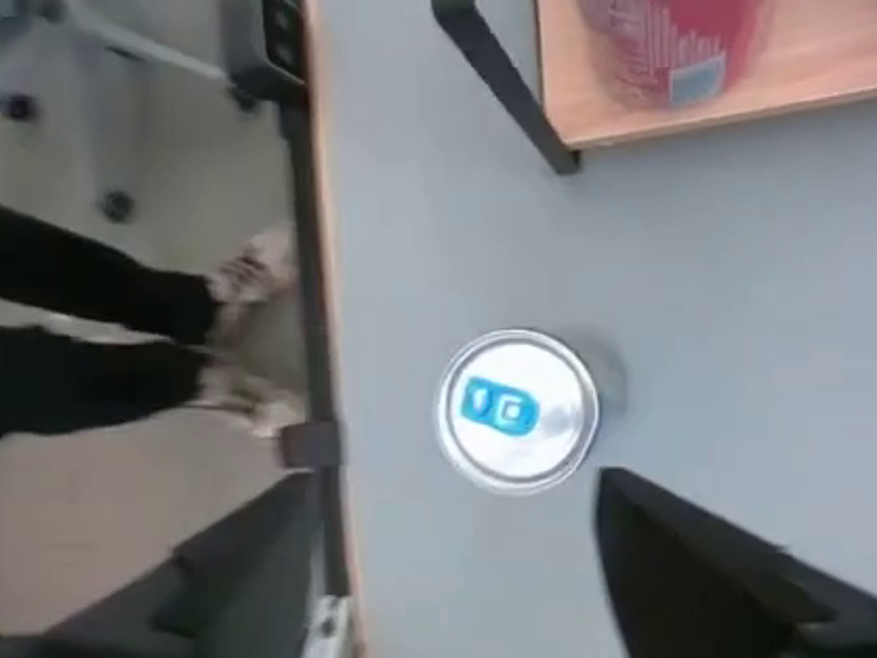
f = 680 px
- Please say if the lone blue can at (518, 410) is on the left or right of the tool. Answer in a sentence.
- To line up with the lone blue can at (518, 410), the gripper must shift right.
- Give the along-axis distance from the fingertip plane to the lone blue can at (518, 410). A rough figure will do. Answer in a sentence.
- For the fingertips to be even with the lone blue can at (518, 410), the arm must advance 10 centimeters.
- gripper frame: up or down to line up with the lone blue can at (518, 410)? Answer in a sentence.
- In gripper coordinates, pointing straight at the lone blue can at (518, 410) requires the gripper to move down.
